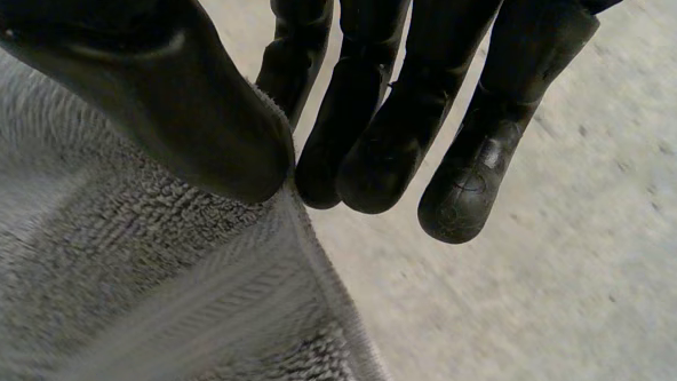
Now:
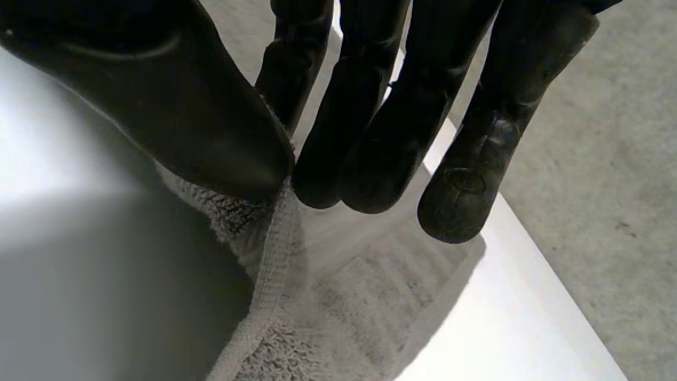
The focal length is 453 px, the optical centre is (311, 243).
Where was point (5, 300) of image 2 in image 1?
out of view
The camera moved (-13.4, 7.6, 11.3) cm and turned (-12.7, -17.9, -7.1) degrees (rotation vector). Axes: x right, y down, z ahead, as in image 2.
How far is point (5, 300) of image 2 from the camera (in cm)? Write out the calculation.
In image 1: out of view, so can't triangulate
Estimated depth ≈ 13.6 cm
